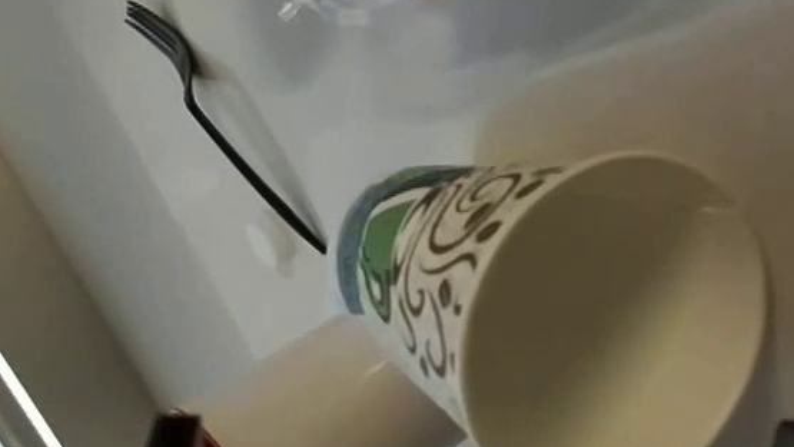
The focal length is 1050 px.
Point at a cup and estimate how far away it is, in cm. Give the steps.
Location: (555, 285)
Edge pixels: (459, 168), (712, 443)
Size in the image = √((712 − 459)² + (443 − 168)²) = 374 px
Actual size ≈ 9.8 cm
Depth = focal length × actual size ÷ size in the image = 1050 × 9.8 ÷ 374 = 27.5 cm
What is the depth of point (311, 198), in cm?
46.9
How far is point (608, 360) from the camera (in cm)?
27.7
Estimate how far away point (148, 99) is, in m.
0.57
